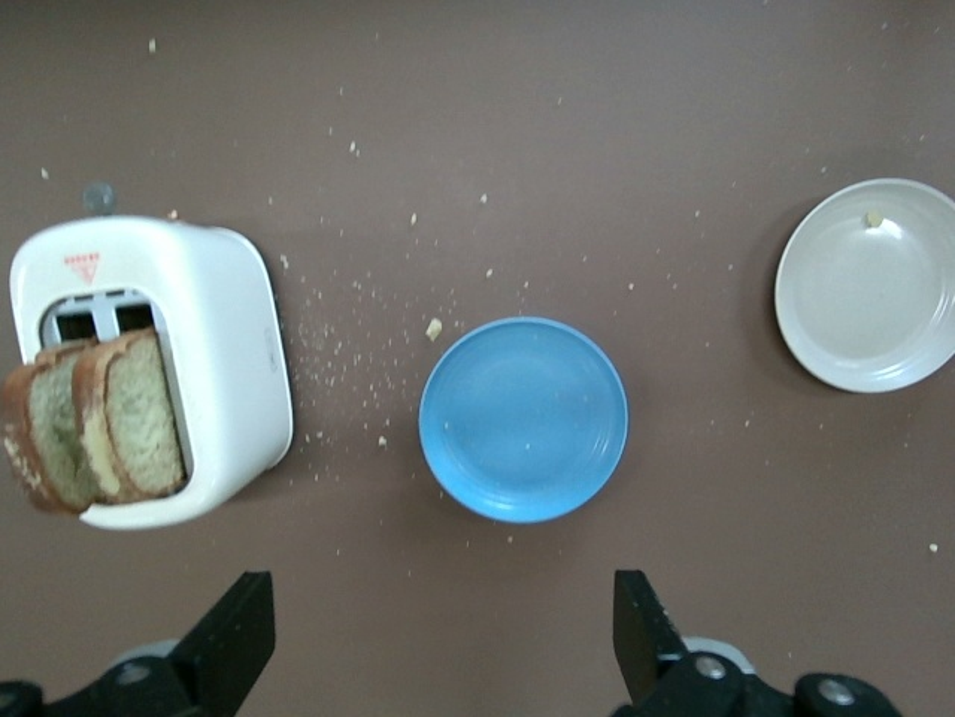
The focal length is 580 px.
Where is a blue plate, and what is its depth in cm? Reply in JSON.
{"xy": [523, 417], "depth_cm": 56.7}
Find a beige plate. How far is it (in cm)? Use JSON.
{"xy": [872, 284], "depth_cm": 54.8}
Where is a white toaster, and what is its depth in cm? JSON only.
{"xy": [226, 350], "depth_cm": 42.7}
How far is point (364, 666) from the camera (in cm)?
60.7
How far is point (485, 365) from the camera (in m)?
0.56
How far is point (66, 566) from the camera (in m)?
0.59
